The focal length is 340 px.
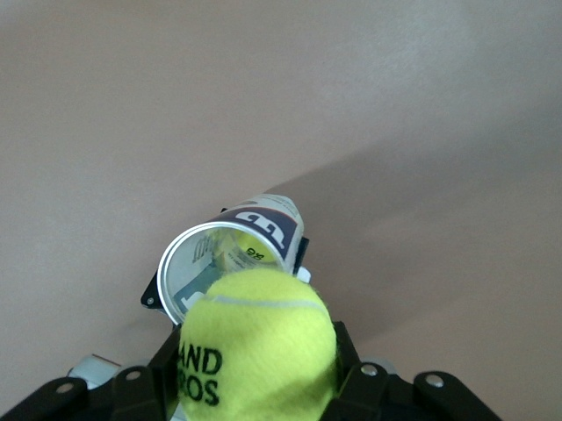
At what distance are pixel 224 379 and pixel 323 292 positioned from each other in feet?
1.02

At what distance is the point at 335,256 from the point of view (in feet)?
1.30

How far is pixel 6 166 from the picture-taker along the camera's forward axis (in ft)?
1.29

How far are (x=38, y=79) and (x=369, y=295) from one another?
0.45 metres

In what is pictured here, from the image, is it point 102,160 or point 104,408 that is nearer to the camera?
point 104,408

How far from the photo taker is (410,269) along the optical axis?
1.300ft

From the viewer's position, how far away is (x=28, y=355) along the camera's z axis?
0.43m

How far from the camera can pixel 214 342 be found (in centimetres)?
11.1

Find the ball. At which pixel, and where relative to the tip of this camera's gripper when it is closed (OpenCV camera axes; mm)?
(256,346), offset (2, -17, -56)

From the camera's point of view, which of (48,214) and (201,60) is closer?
(201,60)

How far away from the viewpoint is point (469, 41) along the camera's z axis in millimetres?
352

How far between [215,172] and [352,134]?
0.520 feet

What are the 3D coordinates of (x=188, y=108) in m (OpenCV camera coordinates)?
(-0.105, -0.115, 0.375)

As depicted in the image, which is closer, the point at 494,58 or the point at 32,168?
the point at 494,58

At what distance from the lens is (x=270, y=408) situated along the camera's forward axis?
0.10 meters

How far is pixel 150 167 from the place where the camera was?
38.8 centimetres

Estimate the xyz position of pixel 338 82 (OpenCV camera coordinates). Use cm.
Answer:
(6.0, -13.9, 36.4)

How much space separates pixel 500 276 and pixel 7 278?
596 millimetres
